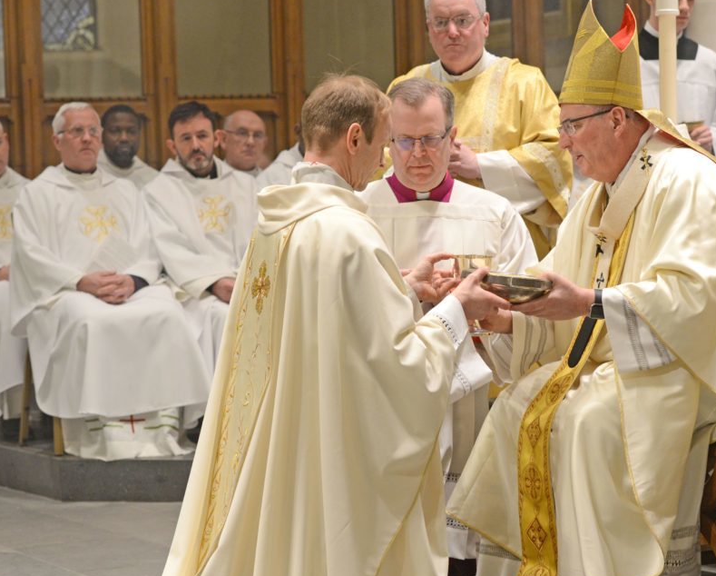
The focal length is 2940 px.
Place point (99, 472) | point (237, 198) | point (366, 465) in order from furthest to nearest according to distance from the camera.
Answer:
point (237, 198) → point (99, 472) → point (366, 465)

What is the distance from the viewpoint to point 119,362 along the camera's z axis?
13.1 m

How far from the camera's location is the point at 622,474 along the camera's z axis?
24.0 feet

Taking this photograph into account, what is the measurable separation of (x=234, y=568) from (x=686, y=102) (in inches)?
277

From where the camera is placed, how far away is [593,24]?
783 cm

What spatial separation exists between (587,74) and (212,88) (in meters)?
9.75

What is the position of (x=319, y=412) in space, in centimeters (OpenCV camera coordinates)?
(-9, 29, 679)

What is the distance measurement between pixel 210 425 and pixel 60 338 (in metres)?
6.05

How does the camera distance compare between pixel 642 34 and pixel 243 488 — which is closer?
pixel 243 488

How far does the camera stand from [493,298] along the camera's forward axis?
24.2 feet

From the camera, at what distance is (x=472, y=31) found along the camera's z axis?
403 inches

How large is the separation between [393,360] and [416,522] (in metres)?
0.44

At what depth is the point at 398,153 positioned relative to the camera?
8.50 meters

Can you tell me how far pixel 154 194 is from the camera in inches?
581

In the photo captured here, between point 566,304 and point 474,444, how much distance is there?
48.5 inches

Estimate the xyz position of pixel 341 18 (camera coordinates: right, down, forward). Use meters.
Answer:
(-0.10, -1.58, 17.24)

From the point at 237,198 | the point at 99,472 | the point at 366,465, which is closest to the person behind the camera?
the point at 366,465

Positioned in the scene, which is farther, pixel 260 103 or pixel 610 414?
pixel 260 103

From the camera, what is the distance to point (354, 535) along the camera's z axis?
6.76 meters

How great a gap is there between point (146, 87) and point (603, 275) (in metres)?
8.94

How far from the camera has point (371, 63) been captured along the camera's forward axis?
17.3m

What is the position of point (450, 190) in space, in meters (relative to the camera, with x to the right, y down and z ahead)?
(0.28, -0.29, 8.83)

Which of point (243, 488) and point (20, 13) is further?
point (20, 13)
